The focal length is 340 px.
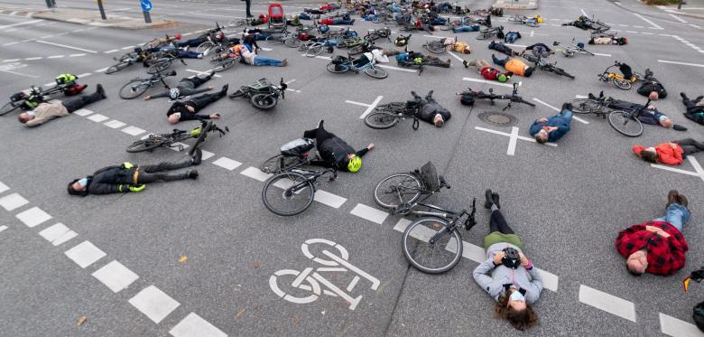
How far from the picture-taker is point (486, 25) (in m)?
22.7

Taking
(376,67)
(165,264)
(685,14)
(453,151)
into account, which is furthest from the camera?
(685,14)

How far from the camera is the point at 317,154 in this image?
845 cm

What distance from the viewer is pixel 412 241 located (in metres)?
6.17

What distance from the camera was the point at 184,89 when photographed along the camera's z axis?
12.8m

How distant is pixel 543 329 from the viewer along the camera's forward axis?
4832 mm

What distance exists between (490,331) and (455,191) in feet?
11.2

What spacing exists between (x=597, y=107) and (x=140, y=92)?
16475 mm

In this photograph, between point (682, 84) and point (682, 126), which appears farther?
point (682, 84)

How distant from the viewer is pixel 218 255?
6.04 metres

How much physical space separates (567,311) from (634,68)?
1617 centimetres

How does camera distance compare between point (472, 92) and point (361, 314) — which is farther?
point (472, 92)

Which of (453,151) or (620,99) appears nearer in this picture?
(453,151)

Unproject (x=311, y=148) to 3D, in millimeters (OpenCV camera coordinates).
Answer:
(-1036, -512, 8641)

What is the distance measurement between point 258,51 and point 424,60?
356 inches

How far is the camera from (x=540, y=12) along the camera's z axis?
1191 inches

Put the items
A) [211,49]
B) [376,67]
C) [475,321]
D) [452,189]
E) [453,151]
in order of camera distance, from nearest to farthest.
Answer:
1. [475,321]
2. [452,189]
3. [453,151]
4. [376,67]
5. [211,49]

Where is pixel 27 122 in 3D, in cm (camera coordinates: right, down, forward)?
(-1027, -146, 1061)

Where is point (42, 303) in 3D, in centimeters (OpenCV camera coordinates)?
(-479, 208, 519)

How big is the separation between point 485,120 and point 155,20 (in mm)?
26564

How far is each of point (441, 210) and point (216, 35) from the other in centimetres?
1793

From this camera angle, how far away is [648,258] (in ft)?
18.3

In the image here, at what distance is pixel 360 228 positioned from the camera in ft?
21.7
